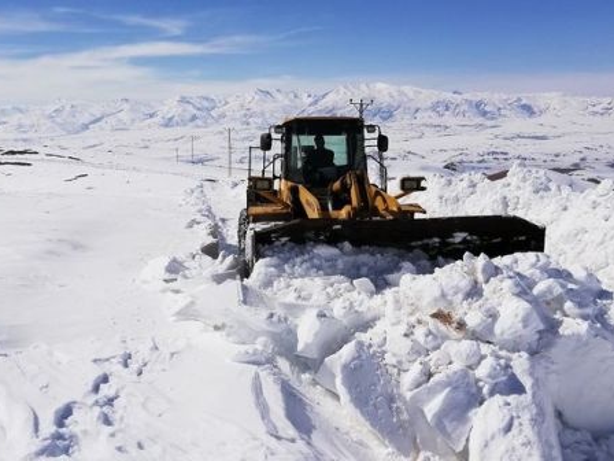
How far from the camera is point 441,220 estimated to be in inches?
283

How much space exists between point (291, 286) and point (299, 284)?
115 mm

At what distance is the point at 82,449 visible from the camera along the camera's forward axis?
3.75 m

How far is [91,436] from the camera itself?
12.8 feet

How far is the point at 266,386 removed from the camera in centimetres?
468

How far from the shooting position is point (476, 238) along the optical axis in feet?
24.2

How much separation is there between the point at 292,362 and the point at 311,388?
365 millimetres

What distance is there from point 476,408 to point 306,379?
145 centimetres

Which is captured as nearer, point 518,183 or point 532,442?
point 532,442

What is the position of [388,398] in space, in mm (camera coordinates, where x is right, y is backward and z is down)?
(540, -4328, 1114)

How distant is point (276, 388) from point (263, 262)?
2.30 m

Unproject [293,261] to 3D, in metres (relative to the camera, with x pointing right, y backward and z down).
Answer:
(-0.14, -6.91, 0.33)

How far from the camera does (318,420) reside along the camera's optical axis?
4456 mm

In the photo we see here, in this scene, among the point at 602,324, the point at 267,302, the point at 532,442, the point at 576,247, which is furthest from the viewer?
the point at 576,247

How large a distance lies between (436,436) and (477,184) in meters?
12.9

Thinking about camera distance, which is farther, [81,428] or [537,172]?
[537,172]

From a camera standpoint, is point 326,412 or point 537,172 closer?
point 326,412

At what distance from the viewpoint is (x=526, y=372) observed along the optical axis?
4130 millimetres

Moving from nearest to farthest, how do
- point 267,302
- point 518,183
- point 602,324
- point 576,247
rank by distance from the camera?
1. point 602,324
2. point 267,302
3. point 576,247
4. point 518,183

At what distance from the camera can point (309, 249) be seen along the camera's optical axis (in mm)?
7061

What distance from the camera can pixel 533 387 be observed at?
4.02 m

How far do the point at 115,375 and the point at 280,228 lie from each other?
2699 millimetres

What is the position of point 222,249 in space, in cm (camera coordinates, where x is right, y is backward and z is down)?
(-148, -1140, 33)
